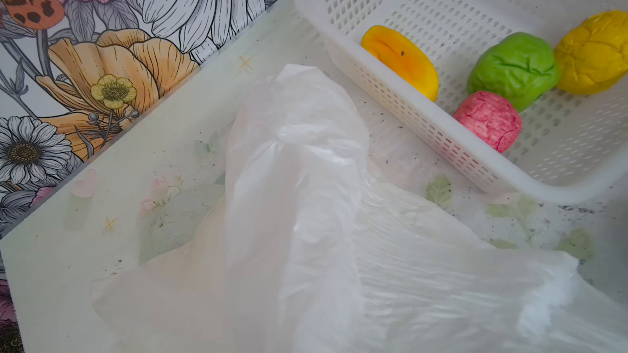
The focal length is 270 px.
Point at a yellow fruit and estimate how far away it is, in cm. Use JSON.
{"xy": [384, 42], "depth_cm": 33.2}
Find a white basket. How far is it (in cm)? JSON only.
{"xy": [564, 159], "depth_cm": 28.3}
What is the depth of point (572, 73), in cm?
27.9
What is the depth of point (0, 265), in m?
0.496
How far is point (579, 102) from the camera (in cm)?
30.7
